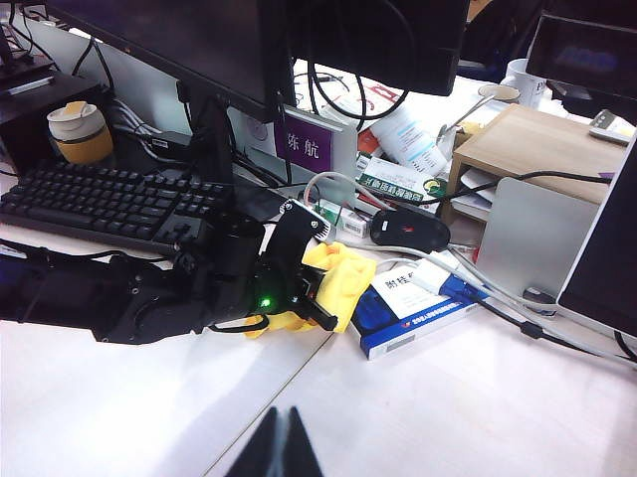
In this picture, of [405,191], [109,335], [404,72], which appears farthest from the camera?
[405,191]

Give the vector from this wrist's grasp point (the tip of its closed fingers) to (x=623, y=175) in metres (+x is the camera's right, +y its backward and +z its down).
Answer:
(0.199, -0.193, -0.076)

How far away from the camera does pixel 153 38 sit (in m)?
0.51

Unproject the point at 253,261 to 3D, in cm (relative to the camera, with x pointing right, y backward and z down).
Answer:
(-6.8, -43.6, 2.4)

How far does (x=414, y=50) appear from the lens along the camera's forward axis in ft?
1.90

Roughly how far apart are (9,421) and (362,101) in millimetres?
613

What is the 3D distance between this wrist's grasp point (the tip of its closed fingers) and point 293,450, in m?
0.02

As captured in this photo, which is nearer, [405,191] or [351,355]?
[351,355]

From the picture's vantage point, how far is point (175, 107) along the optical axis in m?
0.86

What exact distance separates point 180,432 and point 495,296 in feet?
1.31

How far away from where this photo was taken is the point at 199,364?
1.709ft

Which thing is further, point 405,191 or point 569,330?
point 405,191

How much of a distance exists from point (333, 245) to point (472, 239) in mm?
217

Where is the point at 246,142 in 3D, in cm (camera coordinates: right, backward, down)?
(-12.9, -75.2, -15.7)

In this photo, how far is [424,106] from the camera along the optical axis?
738 mm

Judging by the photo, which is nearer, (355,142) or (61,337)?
(61,337)

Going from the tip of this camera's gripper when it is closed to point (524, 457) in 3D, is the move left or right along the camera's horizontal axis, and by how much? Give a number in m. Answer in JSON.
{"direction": "right", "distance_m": 0.203}

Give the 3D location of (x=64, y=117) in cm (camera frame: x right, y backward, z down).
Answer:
(-42.1, -73.6, -19.3)

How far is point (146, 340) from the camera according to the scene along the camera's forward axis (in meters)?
0.40

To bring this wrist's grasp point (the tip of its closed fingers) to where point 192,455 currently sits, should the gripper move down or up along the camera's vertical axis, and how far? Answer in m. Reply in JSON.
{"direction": "down", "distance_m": 0.176}

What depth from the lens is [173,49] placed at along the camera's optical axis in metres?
0.48

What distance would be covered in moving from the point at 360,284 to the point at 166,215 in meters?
0.32

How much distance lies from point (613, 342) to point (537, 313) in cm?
8.7

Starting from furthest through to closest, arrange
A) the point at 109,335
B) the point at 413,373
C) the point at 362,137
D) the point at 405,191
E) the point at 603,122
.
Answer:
the point at 603,122
the point at 362,137
the point at 405,191
the point at 413,373
the point at 109,335

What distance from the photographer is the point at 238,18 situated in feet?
1.25

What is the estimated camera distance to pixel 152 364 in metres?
0.52

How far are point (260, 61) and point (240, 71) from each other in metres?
0.04
